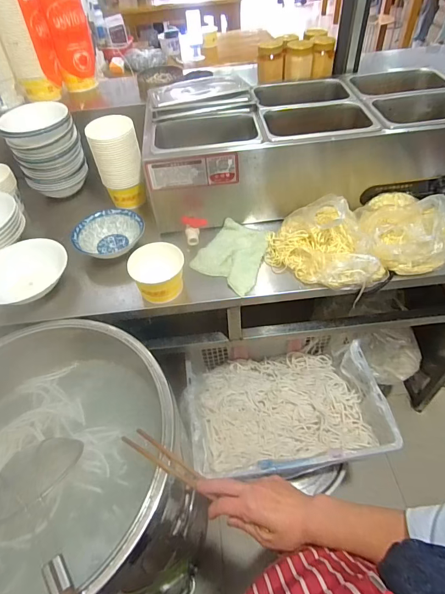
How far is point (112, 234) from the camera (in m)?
0.918
